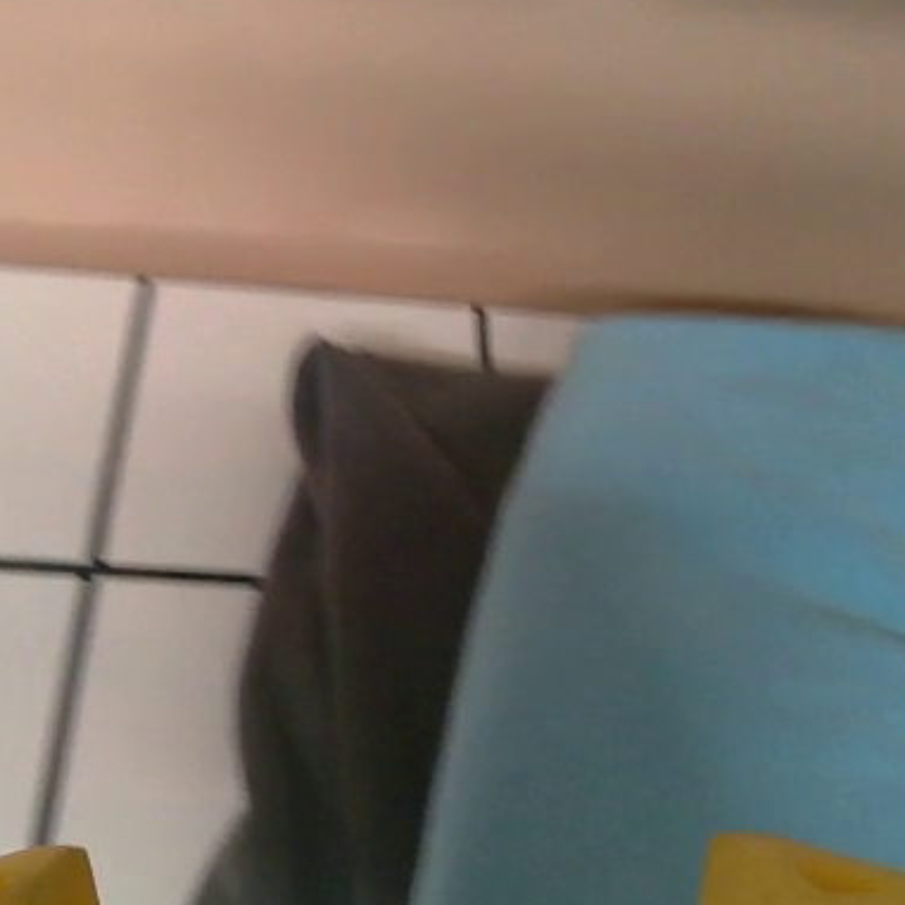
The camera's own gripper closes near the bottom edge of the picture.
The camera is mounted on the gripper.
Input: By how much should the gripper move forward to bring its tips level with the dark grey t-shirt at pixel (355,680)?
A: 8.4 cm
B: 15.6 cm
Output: A: 8.4 cm
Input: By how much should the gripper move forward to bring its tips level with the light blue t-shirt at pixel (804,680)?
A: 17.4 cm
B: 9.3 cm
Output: B: 9.3 cm
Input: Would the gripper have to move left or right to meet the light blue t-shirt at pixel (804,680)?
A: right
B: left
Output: A: right
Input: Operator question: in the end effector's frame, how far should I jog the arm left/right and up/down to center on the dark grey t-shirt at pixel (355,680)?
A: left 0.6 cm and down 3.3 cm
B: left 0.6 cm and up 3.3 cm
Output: A: left 0.6 cm and down 3.3 cm
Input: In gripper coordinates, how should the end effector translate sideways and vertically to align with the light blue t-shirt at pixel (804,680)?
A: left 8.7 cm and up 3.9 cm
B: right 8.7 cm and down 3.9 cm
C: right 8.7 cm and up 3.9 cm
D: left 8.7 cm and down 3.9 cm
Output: B: right 8.7 cm and down 3.9 cm
